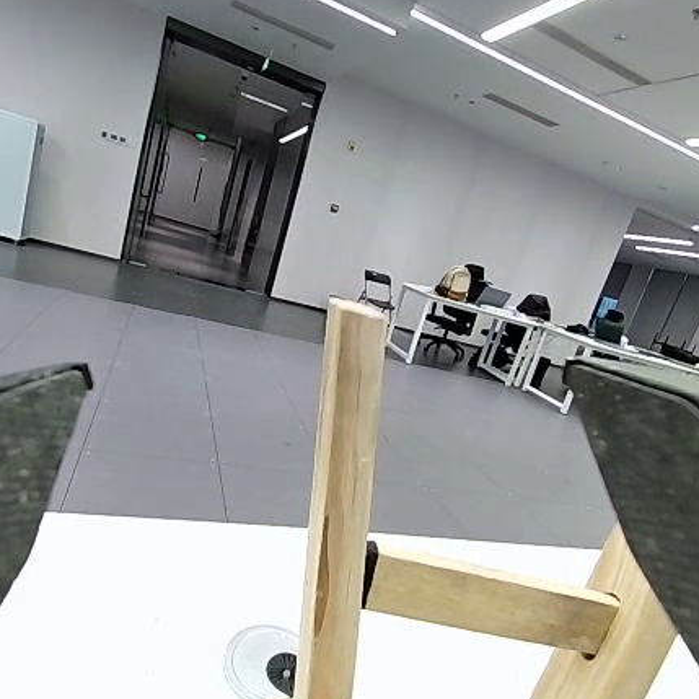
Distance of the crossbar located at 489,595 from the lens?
The depth is 21.5 centimeters.
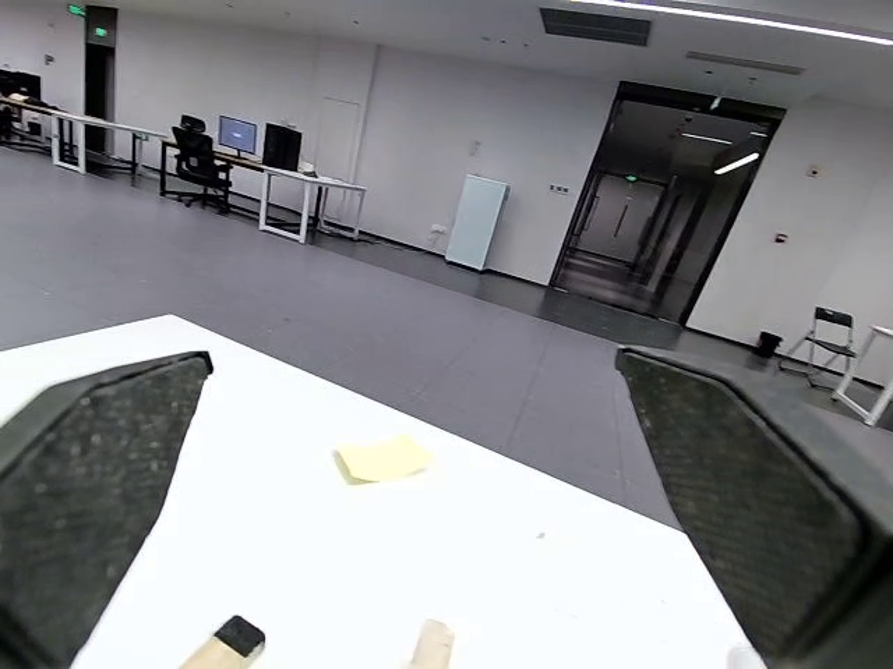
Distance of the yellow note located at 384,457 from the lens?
The depth is 41.7 centimeters.
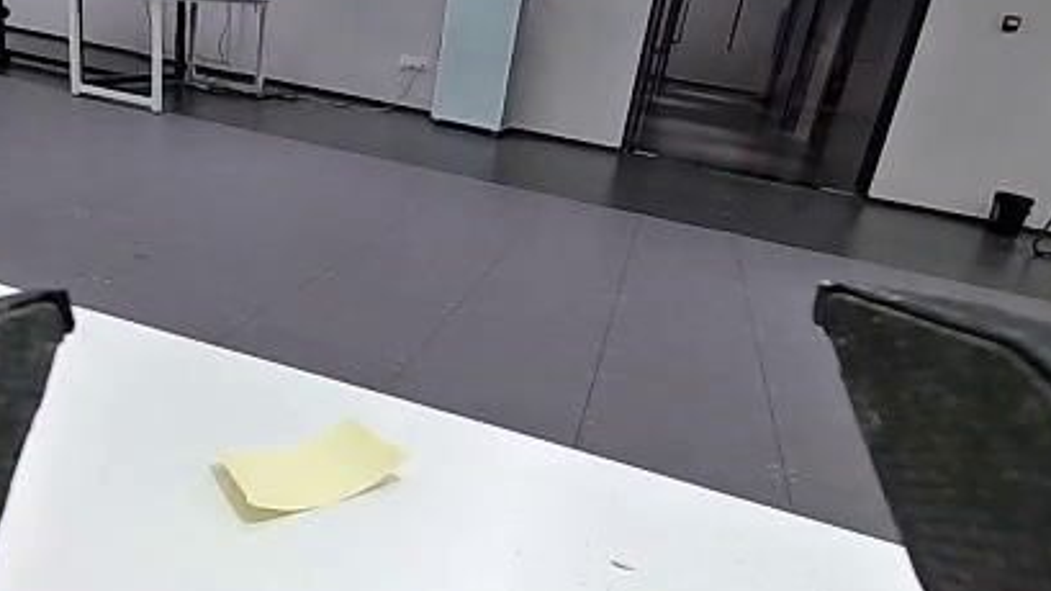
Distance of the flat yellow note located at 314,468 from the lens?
The depth is 45.0 centimeters.
